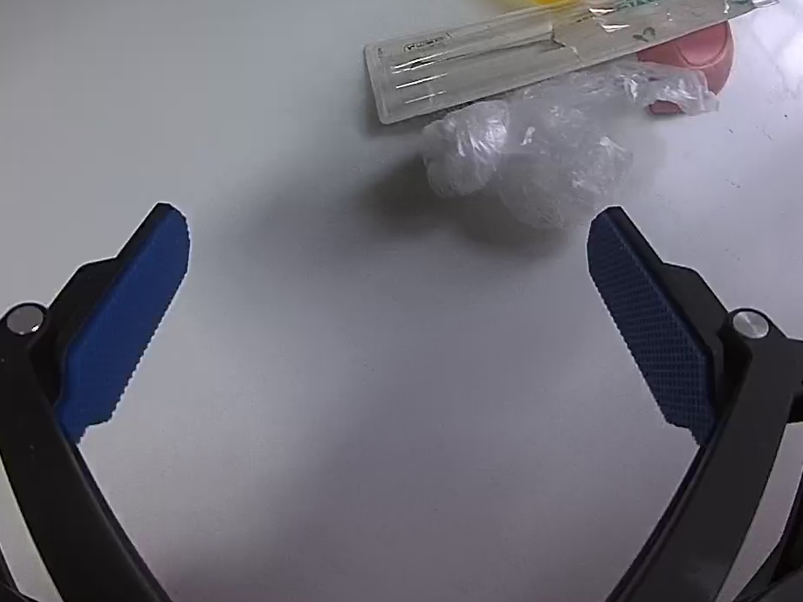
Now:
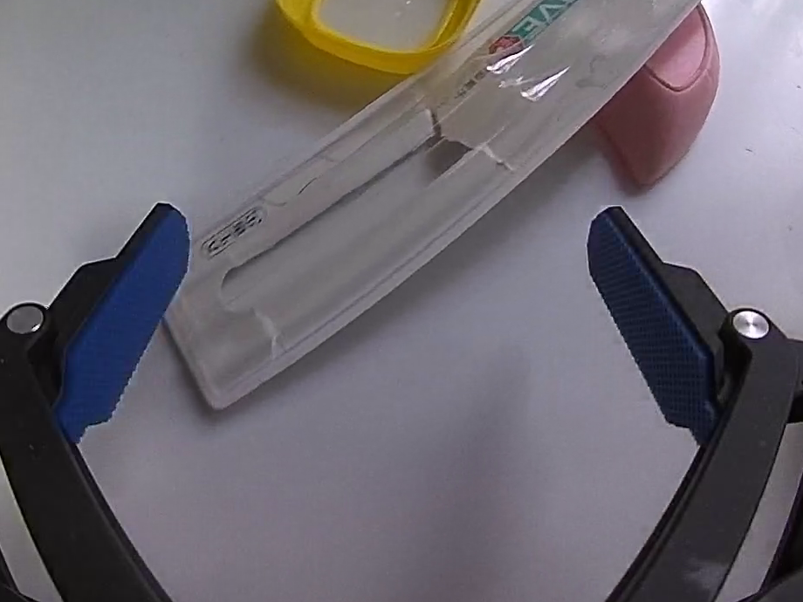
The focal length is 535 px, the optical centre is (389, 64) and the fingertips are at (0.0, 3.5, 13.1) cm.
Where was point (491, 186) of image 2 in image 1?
[570, 63]
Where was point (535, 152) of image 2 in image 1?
[597, 57]
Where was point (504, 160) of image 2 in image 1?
[580, 55]
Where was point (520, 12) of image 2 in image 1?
out of view
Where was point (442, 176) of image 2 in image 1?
[547, 52]
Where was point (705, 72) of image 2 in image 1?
[713, 64]
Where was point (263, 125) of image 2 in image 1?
[459, 3]
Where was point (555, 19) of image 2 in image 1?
[638, 5]
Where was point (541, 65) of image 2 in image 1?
[618, 21]
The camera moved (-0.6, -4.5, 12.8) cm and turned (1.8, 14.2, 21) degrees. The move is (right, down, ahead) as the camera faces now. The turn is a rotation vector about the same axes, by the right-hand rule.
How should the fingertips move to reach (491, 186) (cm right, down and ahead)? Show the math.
In image 1: (570, 63)
Lens distortion: small
Without the rotation = (570, 63) rotated by (-1.8, -14.2, -21) degrees = (425, 41)
Shift in y = 41 − 186 = -145 px
Pixels from centre = 41 − 64 = -23 px
Depth = (focal length × move down − pixels from centre × move ahead) / shift = (535 × (-4.5) − (-23) × 12.8) / (-145) = (-2407.5 − (-294.4)) / (-145) = -2113.1 / (-145) = 14.6 cm
Right of the camera = (x − centre x) × depth / focal length = (491 − 389) × 14.6 / 535 = 2.8 cm
Down from the camera = (y − centre y) × depth / focal length = (186 − 64) × 14.6 / 535 = 3.3 cm
From the fingertips = (right, down, depth) − fingertips = (2.8, 3.3, 14.6) − (0.0, 3.5, 13.1) = (2.8, -0.2, 1.5) cm
Is that point where the fingertips would close? maybe
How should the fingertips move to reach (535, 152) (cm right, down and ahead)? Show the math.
In image 1: (597, 57)
Lens distortion: too large to triangulate
Depth ≈ 13.8 cm
Right of the camera = (x − centre x) × depth / focal length = (535 − 389) × 13.8 / 535 = 3.8 cm
Down from the camera = (y − centre y) × depth / focal length = (152 − 64) × 13.8 / 535 = 2.3 cm
From the fingertips = (right, down, depth) − fingertips = (3.8, 2.3, 13.8) − (0.0, 3.5, 13.1) = (3.8, -1.2, 0.7) cm
Is that point where the fingertips would close? maybe
